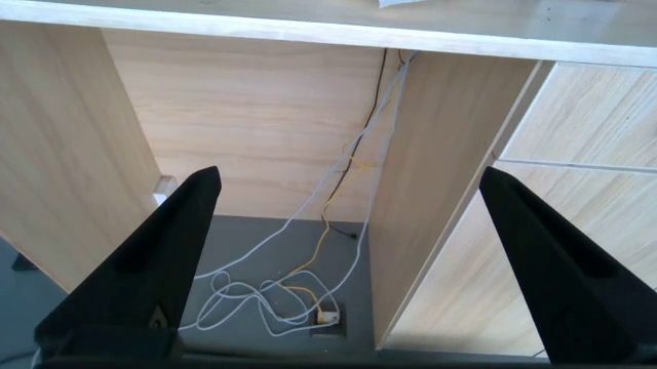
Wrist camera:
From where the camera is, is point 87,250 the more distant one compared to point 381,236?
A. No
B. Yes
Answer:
A
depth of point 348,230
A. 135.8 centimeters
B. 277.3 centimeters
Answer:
A
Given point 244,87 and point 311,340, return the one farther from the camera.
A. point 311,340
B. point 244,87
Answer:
A
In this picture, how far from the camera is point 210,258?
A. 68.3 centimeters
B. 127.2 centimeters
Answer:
B
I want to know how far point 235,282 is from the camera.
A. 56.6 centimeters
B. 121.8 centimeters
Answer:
B
